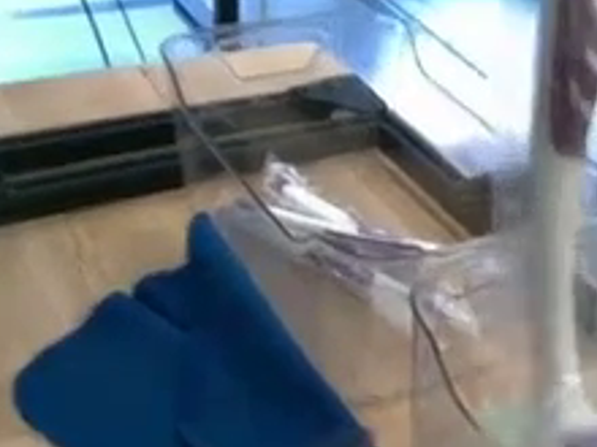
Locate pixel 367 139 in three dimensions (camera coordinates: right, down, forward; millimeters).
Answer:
(55, -62, 670)

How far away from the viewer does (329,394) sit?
0.441m

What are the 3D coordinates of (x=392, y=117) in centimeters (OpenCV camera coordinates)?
(7.4, -8.0, 67.5)

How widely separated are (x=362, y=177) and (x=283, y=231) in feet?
0.354

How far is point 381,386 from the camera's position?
468 mm

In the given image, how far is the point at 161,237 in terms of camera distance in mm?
572

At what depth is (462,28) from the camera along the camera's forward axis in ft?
10.615

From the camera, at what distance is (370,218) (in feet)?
1.947

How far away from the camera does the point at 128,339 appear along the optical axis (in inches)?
19.15

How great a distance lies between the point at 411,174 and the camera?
0.640m

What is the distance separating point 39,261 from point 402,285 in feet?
0.703

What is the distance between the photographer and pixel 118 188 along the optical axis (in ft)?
1.974

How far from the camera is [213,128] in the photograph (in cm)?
65.2

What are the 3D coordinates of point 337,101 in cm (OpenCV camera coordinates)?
(3.3, -9.3, 69.2)
